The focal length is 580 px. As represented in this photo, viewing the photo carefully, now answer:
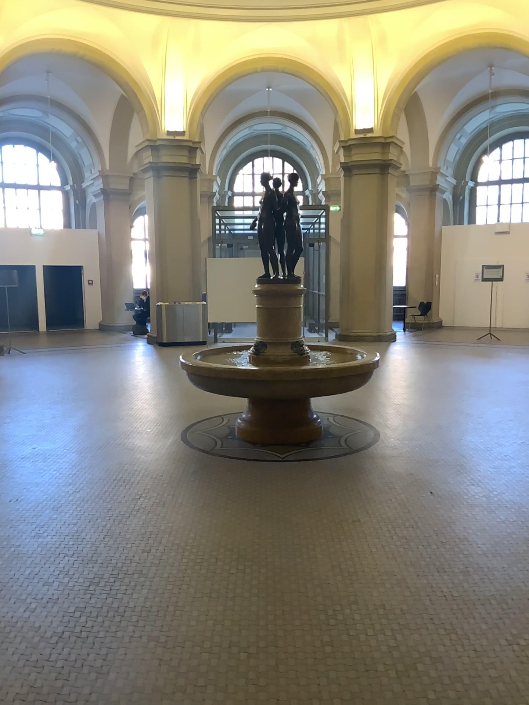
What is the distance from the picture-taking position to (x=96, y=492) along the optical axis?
4195 millimetres

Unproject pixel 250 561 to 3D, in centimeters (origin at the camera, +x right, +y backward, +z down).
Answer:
(-7, -318, 118)

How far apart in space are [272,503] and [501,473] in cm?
182

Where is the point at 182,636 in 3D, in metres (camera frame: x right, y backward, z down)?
(-0.35, -2.53, 1.26)

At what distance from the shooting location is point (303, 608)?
273 cm

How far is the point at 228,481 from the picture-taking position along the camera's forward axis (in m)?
4.42

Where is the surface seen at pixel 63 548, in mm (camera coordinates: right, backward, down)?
(-1148, -3354, 1168)

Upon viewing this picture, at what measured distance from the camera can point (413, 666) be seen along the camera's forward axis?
2330 mm

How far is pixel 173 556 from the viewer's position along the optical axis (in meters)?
3.25

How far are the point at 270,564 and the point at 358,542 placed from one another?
22.8 inches

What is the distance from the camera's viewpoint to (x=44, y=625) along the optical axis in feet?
8.57

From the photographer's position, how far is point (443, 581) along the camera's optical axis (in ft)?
9.73

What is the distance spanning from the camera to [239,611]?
8.89ft

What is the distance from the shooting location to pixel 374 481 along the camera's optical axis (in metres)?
4.39

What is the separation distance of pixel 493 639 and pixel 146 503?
233 centimetres
